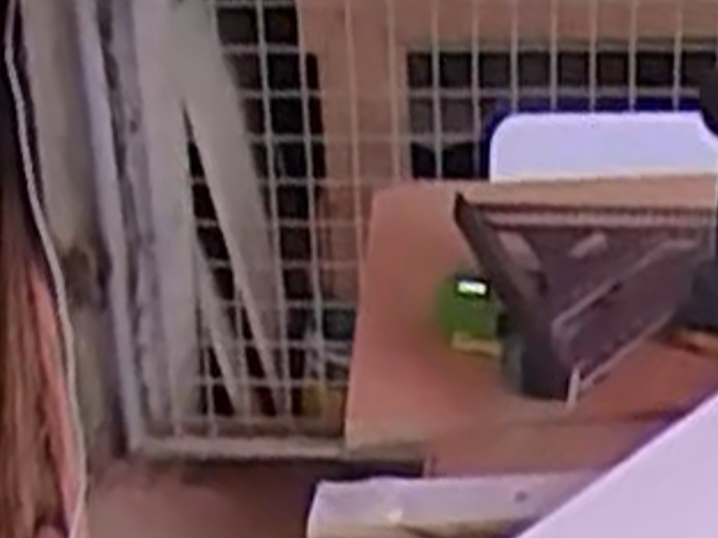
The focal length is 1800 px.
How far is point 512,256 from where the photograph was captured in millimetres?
1411

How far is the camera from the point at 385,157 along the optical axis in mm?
2460

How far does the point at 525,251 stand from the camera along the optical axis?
140.8 cm

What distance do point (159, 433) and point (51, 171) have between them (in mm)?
448

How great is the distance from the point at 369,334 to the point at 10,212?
1207 millimetres

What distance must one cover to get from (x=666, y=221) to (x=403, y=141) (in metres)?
0.98

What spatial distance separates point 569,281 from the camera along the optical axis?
1403 mm

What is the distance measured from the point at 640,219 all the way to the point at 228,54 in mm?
1004

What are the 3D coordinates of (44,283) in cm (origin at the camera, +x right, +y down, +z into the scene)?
(-43.3, 2.1, 250.7)

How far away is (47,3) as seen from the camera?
2.27 meters

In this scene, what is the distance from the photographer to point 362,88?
7.849 ft

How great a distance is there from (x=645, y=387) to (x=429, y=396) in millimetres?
156

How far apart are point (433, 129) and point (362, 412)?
1.19 m

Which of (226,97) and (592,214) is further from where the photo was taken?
(226,97)

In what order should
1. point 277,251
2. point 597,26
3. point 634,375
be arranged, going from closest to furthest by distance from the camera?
point 634,375, point 597,26, point 277,251

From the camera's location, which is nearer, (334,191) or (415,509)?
(415,509)

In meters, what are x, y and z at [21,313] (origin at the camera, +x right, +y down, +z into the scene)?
(-0.465, 0.062, 2.511)

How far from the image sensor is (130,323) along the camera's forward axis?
253.3cm

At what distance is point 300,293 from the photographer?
260.8cm

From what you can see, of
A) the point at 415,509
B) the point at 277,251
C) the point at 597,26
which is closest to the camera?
the point at 415,509

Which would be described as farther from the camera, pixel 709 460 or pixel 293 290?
pixel 293 290

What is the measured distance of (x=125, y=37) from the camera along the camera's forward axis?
7.712 ft

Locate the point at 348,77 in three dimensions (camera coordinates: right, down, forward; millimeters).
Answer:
(-13, -255, 2397)
